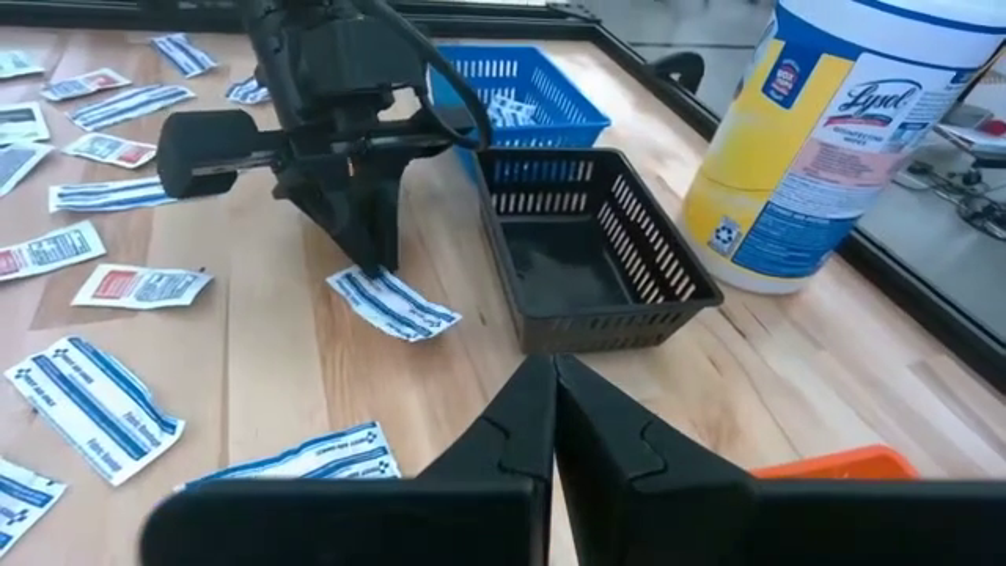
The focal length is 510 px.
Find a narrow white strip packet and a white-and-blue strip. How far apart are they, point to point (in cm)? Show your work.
Narrow white strip packet: pixel (88, 395), depth ≈ 23.1 cm
White-and-blue strip: pixel (142, 101), depth ≈ 41.3 cm
Difference across the image ≈ 22.6 cm
Depth difference = 41.3 − 23.1 = 18.2 cm
Distance = √(difference across the image² + depth difference²) = √(22.6² + 18.2²) = 29.0 cm
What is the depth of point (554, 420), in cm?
7.8
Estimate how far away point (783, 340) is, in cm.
32.7
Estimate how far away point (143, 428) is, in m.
0.224
